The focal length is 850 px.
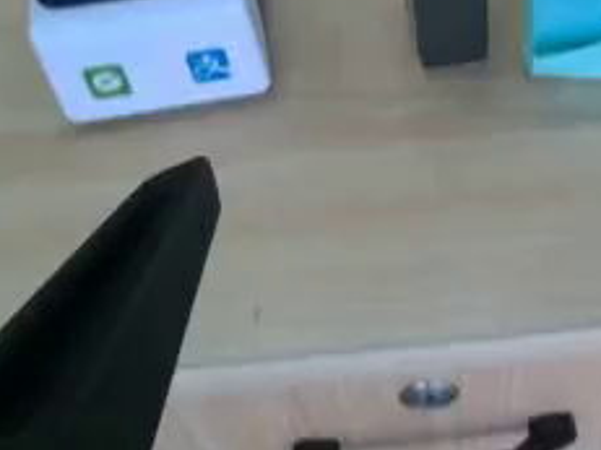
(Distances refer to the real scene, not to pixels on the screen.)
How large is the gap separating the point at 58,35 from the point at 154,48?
1.52 inches

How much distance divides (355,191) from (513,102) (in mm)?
96

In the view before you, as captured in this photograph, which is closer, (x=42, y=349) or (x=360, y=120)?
(x=42, y=349)

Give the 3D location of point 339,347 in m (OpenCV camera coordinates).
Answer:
(0.018, 0.049, 0.345)

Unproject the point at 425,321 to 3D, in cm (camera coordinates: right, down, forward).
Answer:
(5.3, 4.0, 34.7)

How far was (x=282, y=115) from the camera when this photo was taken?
1.391 feet

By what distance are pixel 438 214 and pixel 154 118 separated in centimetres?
14.6

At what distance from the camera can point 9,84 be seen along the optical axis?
458mm

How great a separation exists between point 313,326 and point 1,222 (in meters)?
0.148

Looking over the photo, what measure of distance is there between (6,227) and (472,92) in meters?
0.222

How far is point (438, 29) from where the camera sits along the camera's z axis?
40.6cm

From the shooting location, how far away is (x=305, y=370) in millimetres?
345

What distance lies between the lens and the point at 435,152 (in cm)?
40.0

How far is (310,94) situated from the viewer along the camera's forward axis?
43.1 centimetres

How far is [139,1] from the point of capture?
15.30 inches

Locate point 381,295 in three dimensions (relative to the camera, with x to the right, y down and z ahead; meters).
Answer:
(0.036, 0.029, 0.357)

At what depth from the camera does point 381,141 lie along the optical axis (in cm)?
40.7

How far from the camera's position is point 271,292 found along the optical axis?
364mm

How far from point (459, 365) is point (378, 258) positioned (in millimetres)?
59
